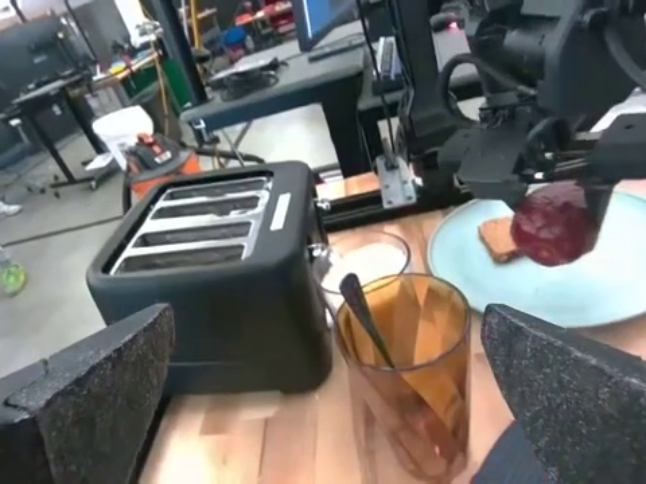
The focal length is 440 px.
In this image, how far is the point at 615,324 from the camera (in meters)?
0.432

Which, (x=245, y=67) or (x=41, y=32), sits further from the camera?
(x=41, y=32)

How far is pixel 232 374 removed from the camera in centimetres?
43.6

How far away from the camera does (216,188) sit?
1.782ft

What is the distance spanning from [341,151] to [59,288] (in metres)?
2.391

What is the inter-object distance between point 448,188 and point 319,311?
0.333 meters

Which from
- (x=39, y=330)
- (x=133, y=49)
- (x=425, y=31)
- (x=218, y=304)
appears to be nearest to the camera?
(x=218, y=304)

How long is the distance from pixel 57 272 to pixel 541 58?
127.98 inches

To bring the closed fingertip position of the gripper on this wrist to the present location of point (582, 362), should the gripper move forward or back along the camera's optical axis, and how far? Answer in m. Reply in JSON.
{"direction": "back", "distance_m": 0.032}

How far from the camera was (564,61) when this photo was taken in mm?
279

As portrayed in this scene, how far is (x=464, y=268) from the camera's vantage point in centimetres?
54.4

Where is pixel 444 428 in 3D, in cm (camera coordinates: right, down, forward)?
(8.4, 13.0, 30.9)

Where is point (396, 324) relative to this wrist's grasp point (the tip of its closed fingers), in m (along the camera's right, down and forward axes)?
(0.054, 0.044, 0.234)

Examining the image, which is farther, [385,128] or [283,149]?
[283,149]

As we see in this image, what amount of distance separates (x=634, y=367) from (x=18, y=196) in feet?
18.120

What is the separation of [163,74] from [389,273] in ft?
15.757

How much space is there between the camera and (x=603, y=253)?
1.660ft

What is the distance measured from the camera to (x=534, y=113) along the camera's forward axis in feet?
1.165

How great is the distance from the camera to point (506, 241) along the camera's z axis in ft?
1.823

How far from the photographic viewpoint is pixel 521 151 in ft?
1.150

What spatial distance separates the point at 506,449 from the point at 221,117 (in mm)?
941

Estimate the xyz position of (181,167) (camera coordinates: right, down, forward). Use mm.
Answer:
(-861, -451, 2575)

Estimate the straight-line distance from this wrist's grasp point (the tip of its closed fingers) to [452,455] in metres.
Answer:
0.281

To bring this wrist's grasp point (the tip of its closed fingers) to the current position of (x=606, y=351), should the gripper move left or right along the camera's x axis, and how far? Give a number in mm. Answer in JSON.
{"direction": "right", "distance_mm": 49}

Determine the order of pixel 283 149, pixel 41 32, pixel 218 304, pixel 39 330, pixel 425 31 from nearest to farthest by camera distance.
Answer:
pixel 218 304 → pixel 425 31 → pixel 39 330 → pixel 283 149 → pixel 41 32

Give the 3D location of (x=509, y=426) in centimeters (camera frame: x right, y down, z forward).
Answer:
(15.5, 15.5, 37.4)

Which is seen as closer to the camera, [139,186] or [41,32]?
[139,186]
